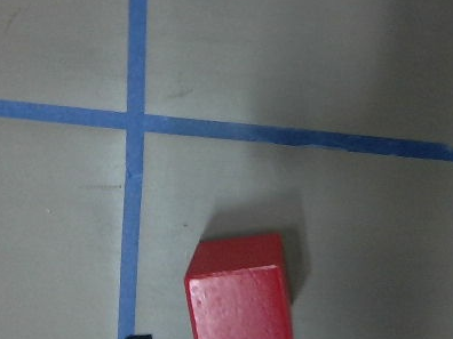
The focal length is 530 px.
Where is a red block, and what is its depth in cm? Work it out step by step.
Position in the image: (236, 282)
Endpoints: (189, 305), (287, 293)
Size in the image = sqrt((287 - 189)^2 + (305 - 293)^2) = 99 px
Actual size ≈ 4.8 cm
Distance = focal length * actual size / size in the image = 530 * 4.8 / 99 = 25.7 cm
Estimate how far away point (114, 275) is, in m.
0.311
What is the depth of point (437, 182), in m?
0.296
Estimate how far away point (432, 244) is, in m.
0.303
